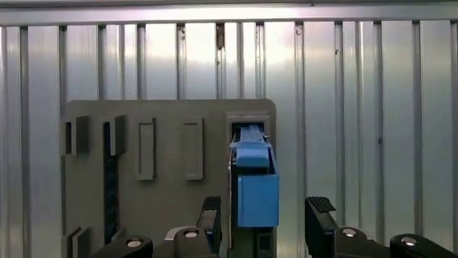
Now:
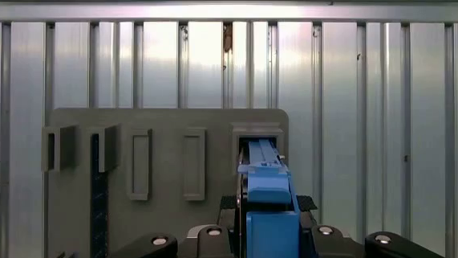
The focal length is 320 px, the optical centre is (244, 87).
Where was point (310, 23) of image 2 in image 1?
[292, 23]
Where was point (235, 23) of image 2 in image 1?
[226, 24]
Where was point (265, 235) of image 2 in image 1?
[246, 189]
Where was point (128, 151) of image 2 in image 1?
[135, 137]
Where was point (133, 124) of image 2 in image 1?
[138, 114]
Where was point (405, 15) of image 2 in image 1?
[377, 14]
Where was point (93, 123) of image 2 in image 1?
[104, 113]
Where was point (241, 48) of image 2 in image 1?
[232, 46]
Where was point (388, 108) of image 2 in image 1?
[363, 96]
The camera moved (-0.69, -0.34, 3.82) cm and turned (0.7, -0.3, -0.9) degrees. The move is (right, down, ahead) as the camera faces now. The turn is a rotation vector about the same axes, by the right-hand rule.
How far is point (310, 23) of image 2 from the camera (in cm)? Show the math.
In image 1: (292, 23)
Lens distortion: small
Without the rotation = (292, 23) rotated by (-0.7, 0.3, 0.9) degrees = (295, 28)
Shift in x = 295 - 310 = -15 px
Pixels from centre = 295 - 244 = 51 px
Depth = (focal length · move right - pixels from centre · move ahead) / shift = (320 · (-0.69) - 51 · 3.82) / (-15) = (-220.8 - 194.82) / (-15) = -415.62 / (-15) = 27.7 cm
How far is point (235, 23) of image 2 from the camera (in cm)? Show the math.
In image 1: (226, 24)
Lens distortion: small
Without the rotation = (226, 24) rotated by (-0.7, 0.3, 0.9) degrees = (229, 28)
Shift in x = 229 - 235 = -6 px, too small to triangulate
Depth by eye ≈ 28.6 cm
